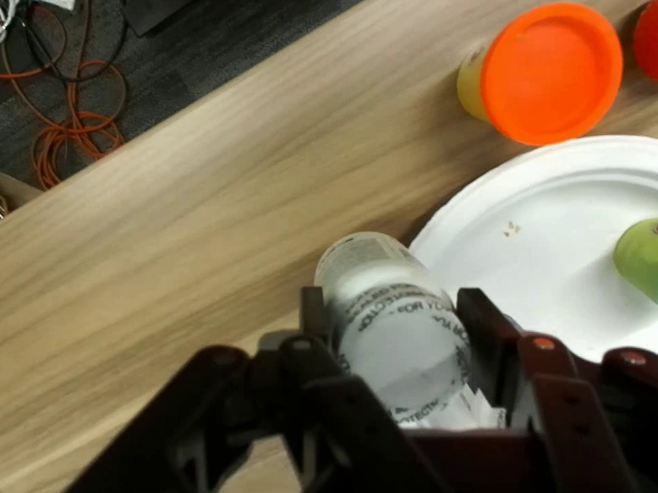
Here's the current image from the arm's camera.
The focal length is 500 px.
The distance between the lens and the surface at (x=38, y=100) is 47.6 in.
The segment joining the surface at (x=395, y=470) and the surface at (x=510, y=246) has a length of 8.4 in.
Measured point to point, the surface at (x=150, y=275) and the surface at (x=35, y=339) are 2.9 in apart.
